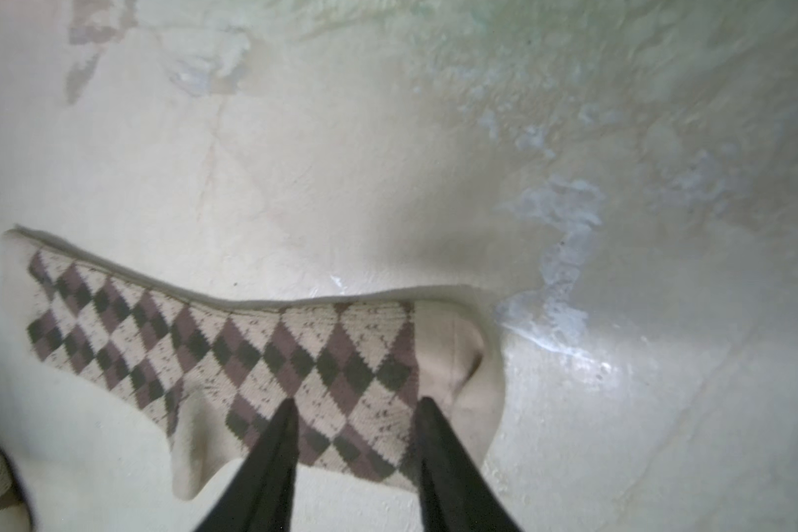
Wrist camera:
Input: Is the brown-tan argyle sock near x=205, y=363 left or right of the gripper, and by how much, in cm? A rough figure will do. Spell it out.
Output: Eight centimetres left
